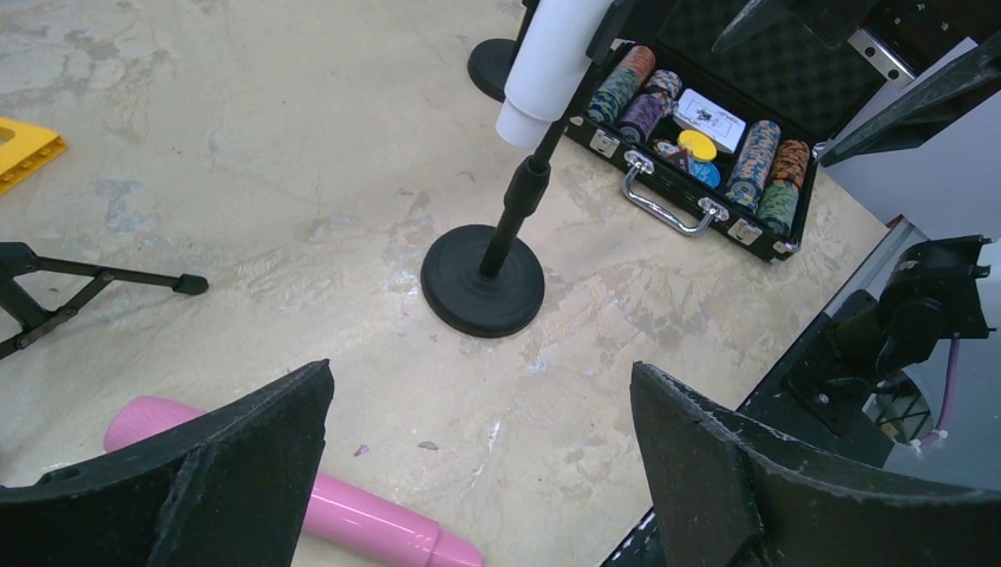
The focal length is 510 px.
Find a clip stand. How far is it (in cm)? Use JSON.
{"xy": [39, 319], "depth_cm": 31.5}
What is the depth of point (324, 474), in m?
0.316
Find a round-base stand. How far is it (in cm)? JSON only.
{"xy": [488, 306], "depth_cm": 42.7}
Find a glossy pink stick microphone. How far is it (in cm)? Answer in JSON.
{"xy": [352, 519], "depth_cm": 30.3}
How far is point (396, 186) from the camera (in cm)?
48.4
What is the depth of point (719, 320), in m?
0.511
